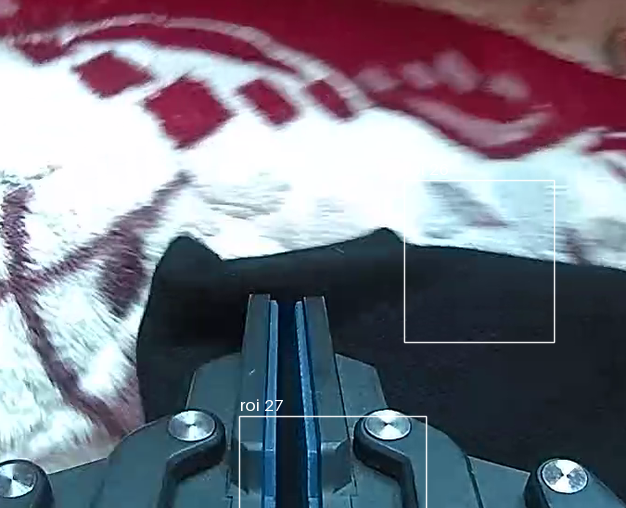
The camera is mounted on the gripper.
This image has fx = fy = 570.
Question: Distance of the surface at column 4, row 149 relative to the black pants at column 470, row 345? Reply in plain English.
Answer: distance from the black pants at column 470, row 345 to the surface at column 4, row 149 is roughly 0.140 metres

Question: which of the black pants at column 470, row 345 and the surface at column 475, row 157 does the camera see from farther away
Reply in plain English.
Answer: Between the black pants at column 470, row 345 and the surface at column 475, row 157, the greater distance from the camera belongs to the surface at column 475, row 157.

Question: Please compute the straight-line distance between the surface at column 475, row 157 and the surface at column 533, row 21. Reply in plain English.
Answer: The distance from the surface at column 475, row 157 to the surface at column 533, row 21 is 0.334 metres.

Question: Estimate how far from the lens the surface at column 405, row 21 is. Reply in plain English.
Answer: The photo places the surface at column 405, row 21 at a depth of 0.294 metres.

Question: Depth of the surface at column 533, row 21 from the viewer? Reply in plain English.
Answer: The depth of the surface at column 533, row 21 is 0.485 metres.

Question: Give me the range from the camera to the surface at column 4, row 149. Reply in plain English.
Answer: Seen from the camera, the surface at column 4, row 149 lies at a depth of 0.148 metres.

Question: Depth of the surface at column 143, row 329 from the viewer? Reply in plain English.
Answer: The z-distance from the camera to the surface at column 143, row 329 is 0.138 metres.

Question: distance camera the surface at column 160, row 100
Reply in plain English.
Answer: The distance from the camera to the surface at column 160, row 100 comes out to 0.181 metres.

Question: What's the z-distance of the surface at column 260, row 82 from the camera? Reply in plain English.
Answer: The camera sees the surface at column 260, row 82 at a depth of 0.207 metres.

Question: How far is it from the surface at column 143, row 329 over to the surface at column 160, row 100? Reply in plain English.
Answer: The surface at column 143, row 329 and the surface at column 160, row 100 are 0.083 metres apart.

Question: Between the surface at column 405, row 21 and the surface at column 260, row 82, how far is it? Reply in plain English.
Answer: The distance of the surface at column 260, row 82 from the surface at column 405, row 21 is about 0.129 metres.

